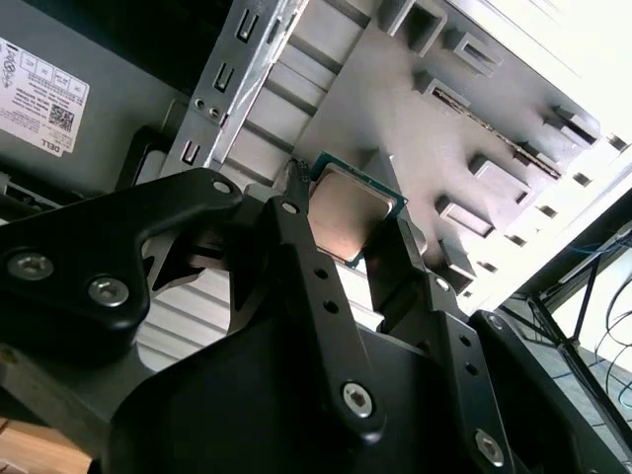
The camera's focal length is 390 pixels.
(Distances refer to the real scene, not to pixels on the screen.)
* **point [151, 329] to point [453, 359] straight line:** 45.7 centimetres
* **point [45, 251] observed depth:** 6.8 centimetres
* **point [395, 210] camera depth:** 15.3 centimetres
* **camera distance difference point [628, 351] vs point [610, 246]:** 41.7 centimetres
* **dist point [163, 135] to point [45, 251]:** 12.8 centimetres
